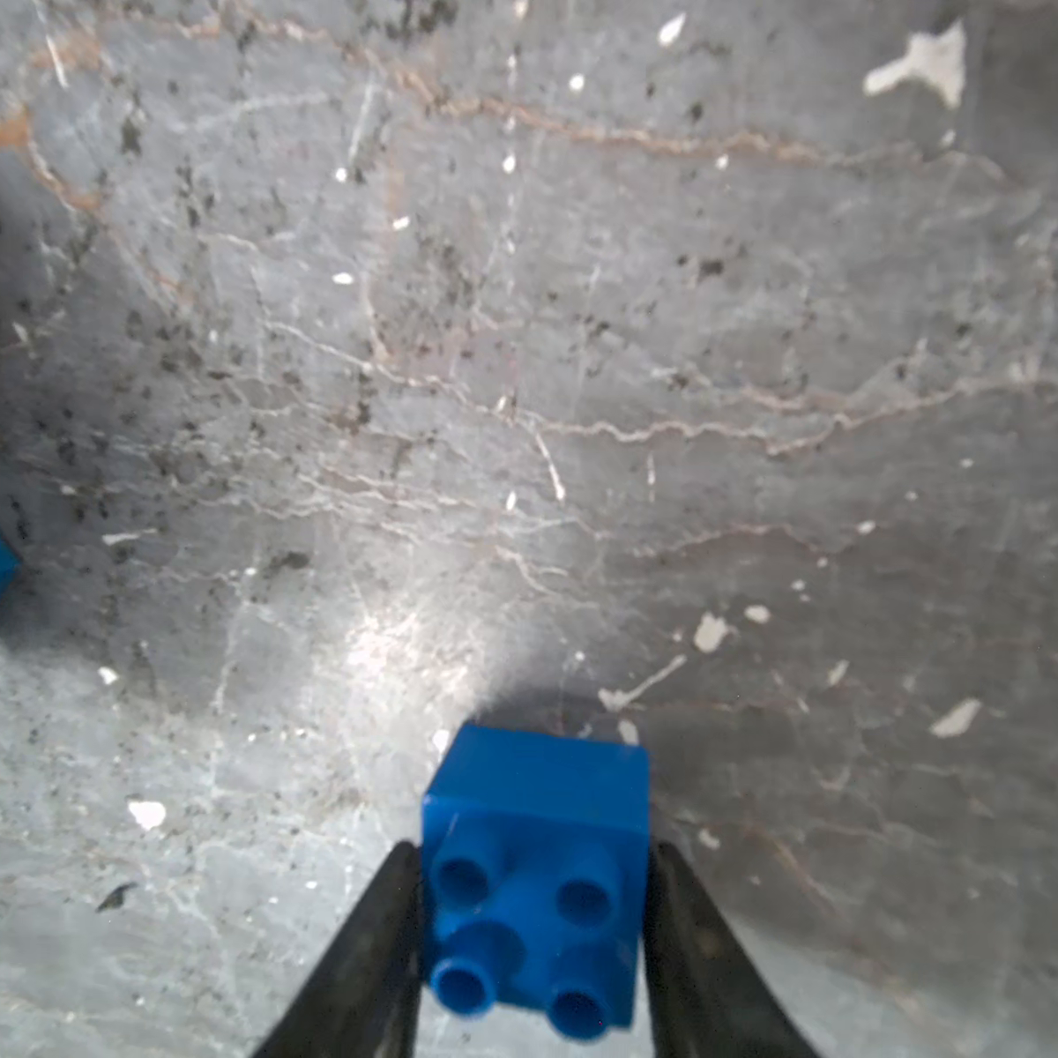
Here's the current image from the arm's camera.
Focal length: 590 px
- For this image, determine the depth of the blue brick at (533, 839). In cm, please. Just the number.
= 8.1
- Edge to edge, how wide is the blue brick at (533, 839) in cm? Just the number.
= 3.0
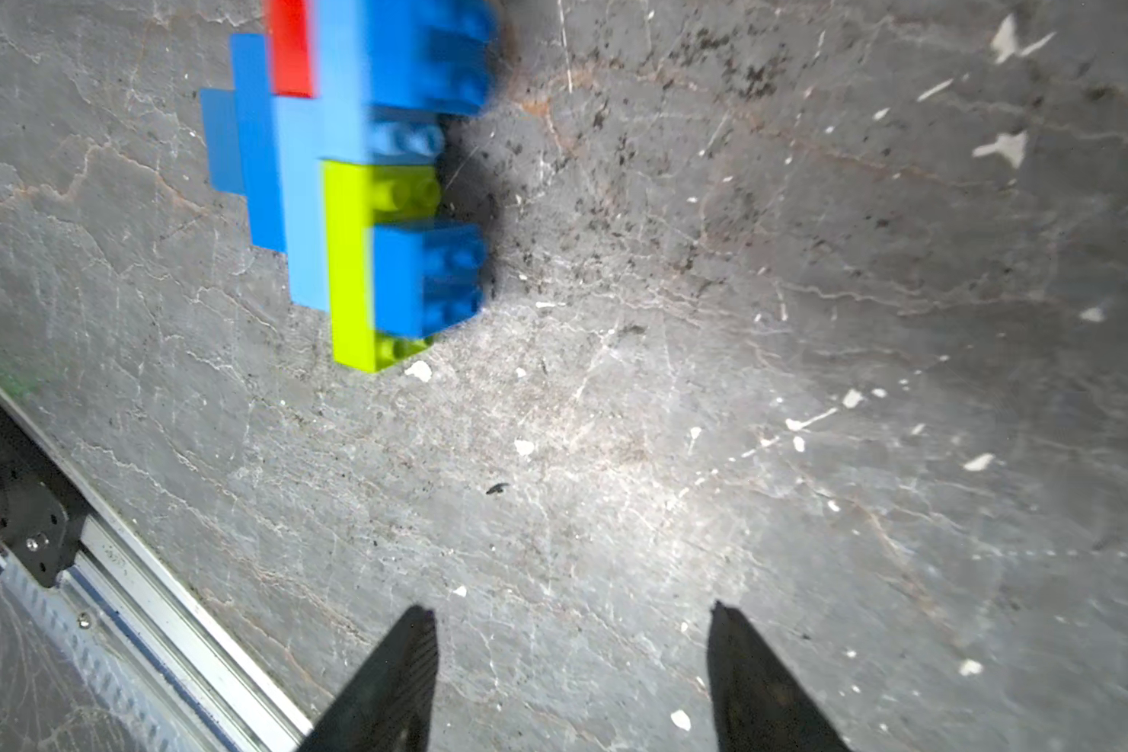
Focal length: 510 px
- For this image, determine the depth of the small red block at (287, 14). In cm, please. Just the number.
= 14.3
